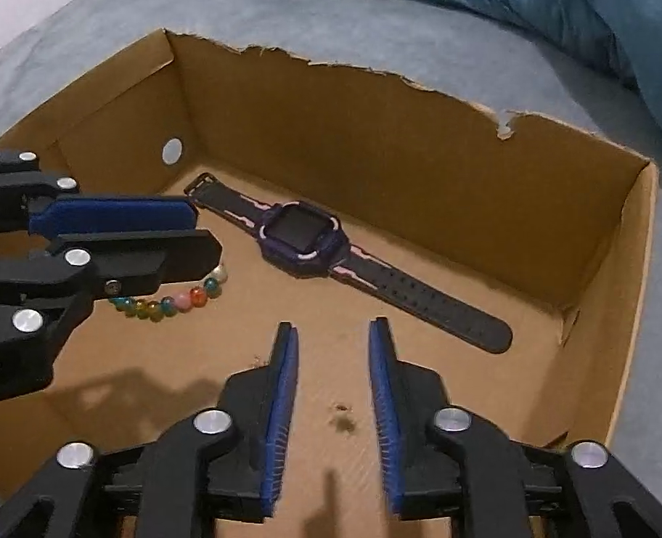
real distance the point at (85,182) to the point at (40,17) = 145.8 cm
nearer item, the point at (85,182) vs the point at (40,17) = the point at (85,182)
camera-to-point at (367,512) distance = 18.2 cm
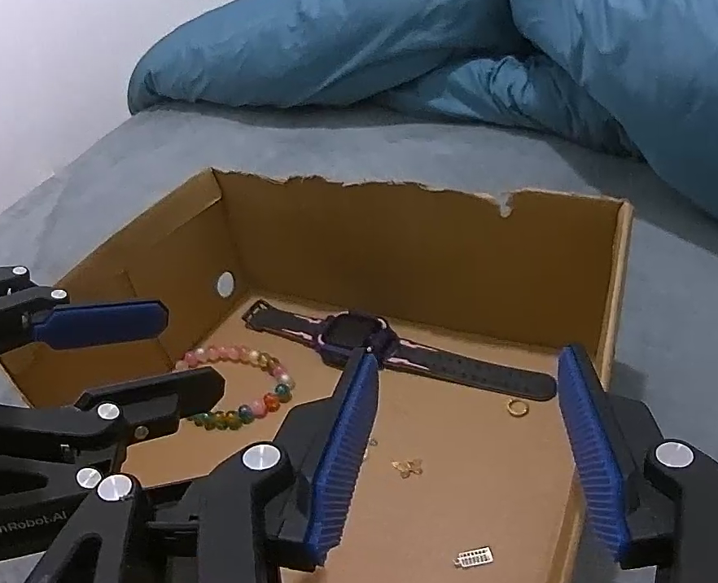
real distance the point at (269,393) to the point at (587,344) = 20.1 cm
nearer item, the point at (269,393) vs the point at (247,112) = the point at (269,393)
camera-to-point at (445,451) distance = 26.3 cm
